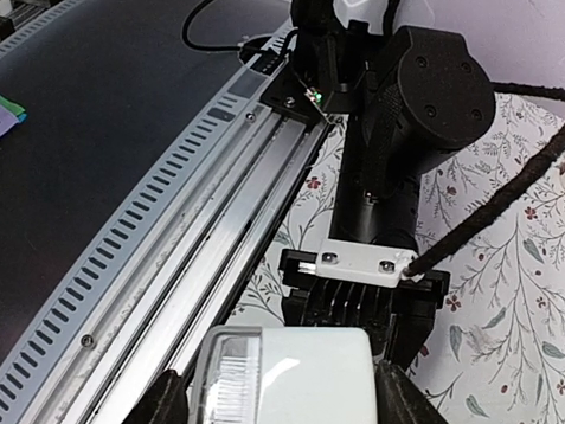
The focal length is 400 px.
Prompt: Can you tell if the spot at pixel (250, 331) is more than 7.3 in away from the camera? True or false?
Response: false

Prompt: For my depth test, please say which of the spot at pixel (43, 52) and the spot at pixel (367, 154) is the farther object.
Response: spot at pixel (43, 52)

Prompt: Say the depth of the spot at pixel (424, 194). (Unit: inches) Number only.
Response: 15.5

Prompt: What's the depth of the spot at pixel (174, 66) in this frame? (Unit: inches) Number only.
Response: 18.2

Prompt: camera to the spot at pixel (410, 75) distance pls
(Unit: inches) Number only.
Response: 7.1

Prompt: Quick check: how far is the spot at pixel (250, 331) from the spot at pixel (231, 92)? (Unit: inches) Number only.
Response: 15.7

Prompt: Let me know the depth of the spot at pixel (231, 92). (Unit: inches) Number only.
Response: 17.6

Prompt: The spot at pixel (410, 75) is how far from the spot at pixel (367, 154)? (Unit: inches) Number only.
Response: 2.5

